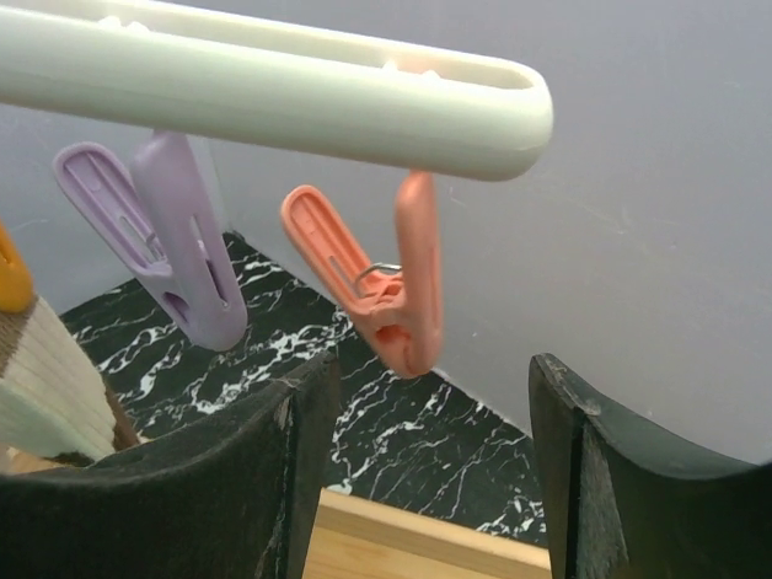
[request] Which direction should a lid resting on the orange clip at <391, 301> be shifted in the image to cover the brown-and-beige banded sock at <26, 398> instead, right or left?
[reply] Left
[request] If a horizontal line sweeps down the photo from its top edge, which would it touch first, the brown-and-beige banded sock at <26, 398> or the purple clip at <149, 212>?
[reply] The purple clip
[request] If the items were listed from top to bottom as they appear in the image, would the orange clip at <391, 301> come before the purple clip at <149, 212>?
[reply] No
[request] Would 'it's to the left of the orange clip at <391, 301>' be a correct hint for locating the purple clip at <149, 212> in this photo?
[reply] Yes
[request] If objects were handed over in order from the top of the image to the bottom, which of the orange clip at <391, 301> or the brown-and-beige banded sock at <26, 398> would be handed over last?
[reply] The brown-and-beige banded sock
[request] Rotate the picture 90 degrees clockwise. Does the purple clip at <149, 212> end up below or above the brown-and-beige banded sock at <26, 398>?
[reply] Below
